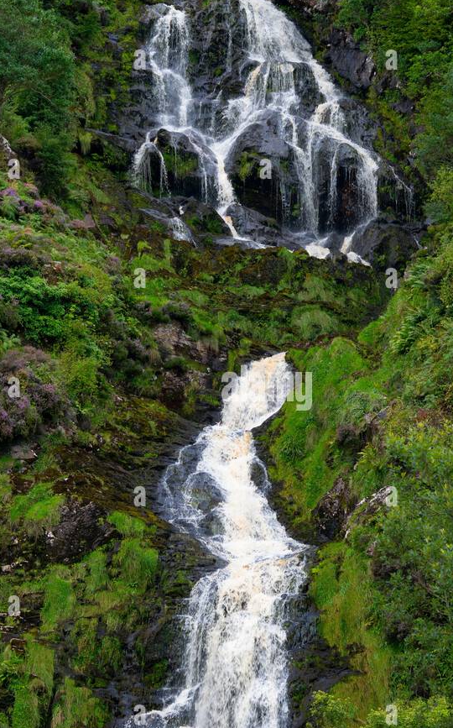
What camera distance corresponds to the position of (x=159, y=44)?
6031 centimetres

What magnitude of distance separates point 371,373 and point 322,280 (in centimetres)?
1500

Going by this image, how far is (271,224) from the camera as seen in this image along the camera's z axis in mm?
47123

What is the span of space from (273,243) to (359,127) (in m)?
11.6

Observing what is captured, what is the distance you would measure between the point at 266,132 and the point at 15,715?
38.5 m

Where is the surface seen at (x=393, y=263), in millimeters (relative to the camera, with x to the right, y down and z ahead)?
(9034, -5426, 44382)

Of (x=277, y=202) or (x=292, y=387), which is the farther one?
(x=277, y=202)

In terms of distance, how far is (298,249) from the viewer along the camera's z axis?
45.3 m

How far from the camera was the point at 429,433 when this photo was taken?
1195cm

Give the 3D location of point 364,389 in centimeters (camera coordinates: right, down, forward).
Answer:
(465, 85, 2730)

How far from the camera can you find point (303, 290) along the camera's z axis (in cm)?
4212

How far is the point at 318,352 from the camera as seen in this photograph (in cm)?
3234

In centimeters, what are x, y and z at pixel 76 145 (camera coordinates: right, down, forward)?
(-825, -1201, 4682)

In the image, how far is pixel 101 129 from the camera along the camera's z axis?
50412mm

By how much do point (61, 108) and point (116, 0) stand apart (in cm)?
2645

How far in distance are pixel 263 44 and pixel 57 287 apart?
37702 mm

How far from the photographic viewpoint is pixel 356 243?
45.9 meters

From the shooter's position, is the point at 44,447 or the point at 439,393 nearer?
the point at 439,393

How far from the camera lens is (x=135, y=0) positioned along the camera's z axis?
211ft

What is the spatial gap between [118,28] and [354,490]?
154ft

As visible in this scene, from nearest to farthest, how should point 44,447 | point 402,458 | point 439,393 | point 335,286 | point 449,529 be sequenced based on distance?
1. point 449,529
2. point 402,458
3. point 439,393
4. point 44,447
5. point 335,286

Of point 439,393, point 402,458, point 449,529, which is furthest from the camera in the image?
point 439,393

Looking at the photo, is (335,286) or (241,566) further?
(335,286)
